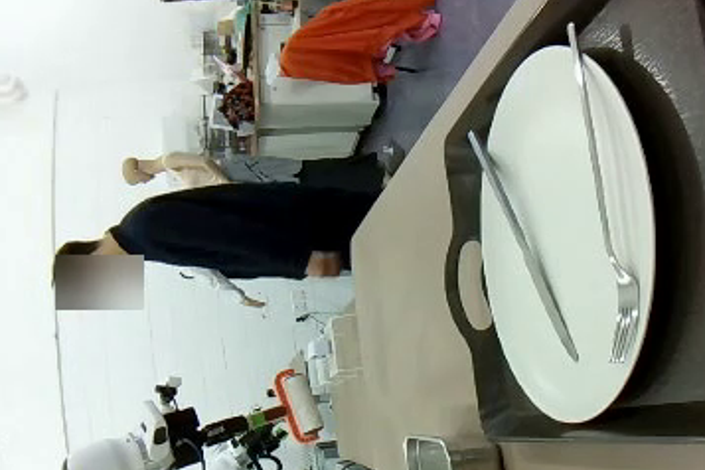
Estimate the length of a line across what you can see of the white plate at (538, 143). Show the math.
Real span ≈ 25.5 cm
Edges: (556, 46), (580, 420)
Span in the image = sqrt((580 - 556)^2 + (420 - 46)^2) = 375 px
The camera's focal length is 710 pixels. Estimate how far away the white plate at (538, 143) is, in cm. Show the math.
Distance from the camera = focal length * real span / span in the image = 710 * 25.5 / 375 = 48.3 cm
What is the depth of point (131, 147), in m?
4.266
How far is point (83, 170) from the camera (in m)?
4.153
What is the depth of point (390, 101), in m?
4.170
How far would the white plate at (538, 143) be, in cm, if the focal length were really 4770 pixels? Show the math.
Distance from the camera = focal length * real span / span in the image = 4770 * 25.5 / 375 = 324.4 cm
